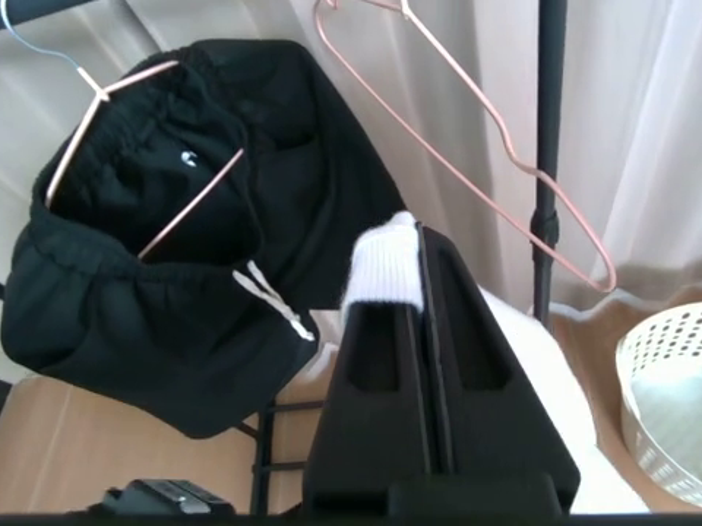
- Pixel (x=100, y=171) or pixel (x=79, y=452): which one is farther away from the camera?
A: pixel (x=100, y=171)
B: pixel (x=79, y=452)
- B: pixel (x=79, y=452)
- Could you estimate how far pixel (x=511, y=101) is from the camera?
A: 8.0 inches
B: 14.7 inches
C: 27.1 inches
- C: 27.1 inches
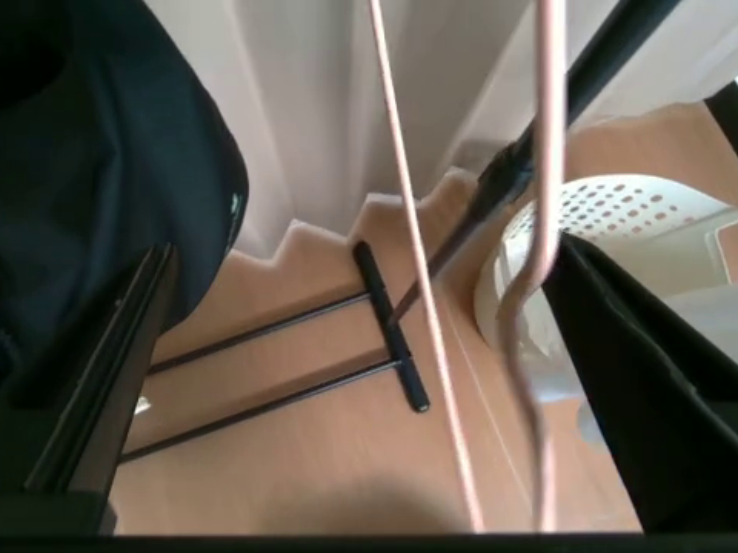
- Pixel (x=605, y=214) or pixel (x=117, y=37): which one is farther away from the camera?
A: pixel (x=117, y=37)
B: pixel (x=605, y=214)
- B: pixel (x=605, y=214)
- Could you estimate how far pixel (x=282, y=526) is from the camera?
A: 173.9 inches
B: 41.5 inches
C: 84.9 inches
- B: 41.5 inches
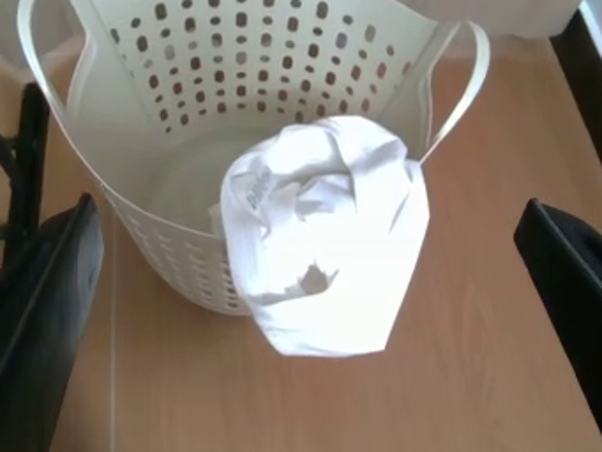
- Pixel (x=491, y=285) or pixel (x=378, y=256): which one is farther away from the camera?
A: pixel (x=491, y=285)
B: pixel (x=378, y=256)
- A: pixel (x=491, y=285)
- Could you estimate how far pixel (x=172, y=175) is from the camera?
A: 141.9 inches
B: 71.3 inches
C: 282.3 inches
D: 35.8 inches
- D: 35.8 inches
